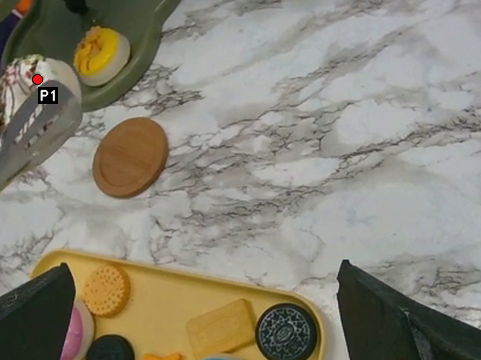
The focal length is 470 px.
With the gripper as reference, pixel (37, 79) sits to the left.
